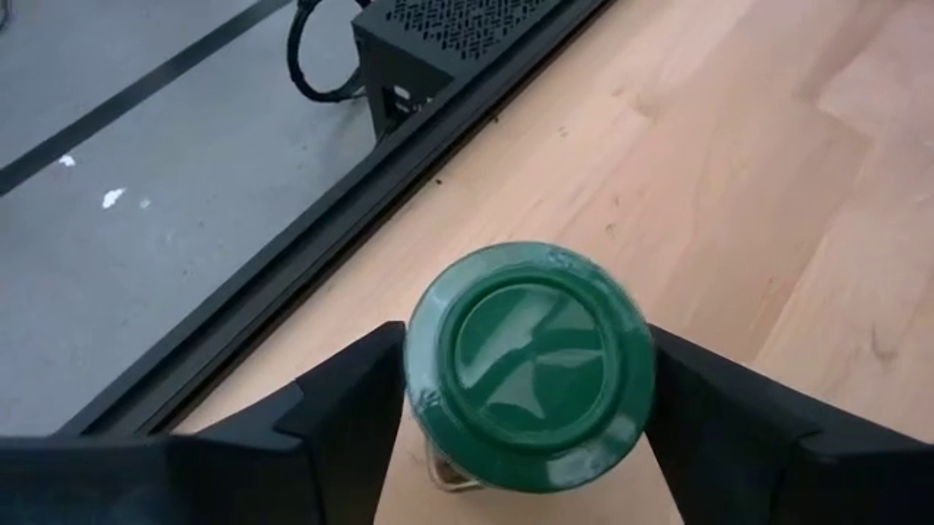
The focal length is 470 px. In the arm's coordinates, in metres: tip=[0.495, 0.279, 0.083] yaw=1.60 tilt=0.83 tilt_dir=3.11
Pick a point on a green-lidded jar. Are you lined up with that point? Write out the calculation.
Green-lidded jar: pixel (530, 355)
Going straight down, the gripper lands at: (514, 349)
Error right in the picture ≈ -0.001 m
Error up in the picture ≈ -0.010 m
Picture right, in the arm's axes = (cos(yaw), sin(yaw)) = (cos(1.60), sin(1.60)) = (-0.029, 1.000)
Picture up, in the arm's axes = (-sin(yaw), cos(yaw)) = (-1.000, -0.029)
Move = error right * picture right + error up * picture up = -0.001 * (-0.029, 1.000) + (-0.010) * (-1.000, -0.029) = (0.010, -0.001) m
Target = tip + move = (0.495, 0.279) + (0.010, -0.001) = (0.505, 0.278) m
Length of the move = sqrt(0.010^2 + (-0.001)^2) = 0.010 m
Lined up (within 0.02 m)? 0.010 < 0.02, so yes
